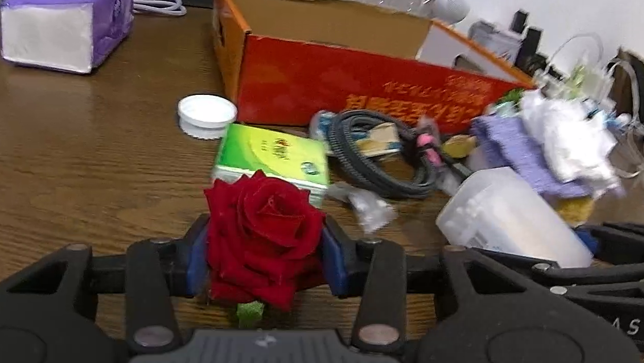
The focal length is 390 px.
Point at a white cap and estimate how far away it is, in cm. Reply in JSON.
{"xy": [205, 117], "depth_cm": 26.2}
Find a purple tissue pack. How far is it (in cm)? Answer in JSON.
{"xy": [70, 31], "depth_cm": 29.4}
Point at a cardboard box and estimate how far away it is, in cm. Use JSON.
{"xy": [293, 56], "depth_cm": 27.1}
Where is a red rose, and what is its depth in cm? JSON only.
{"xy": [264, 226], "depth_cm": 13.3}
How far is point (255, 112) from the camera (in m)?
0.293
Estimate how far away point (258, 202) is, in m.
0.140
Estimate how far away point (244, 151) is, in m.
0.229
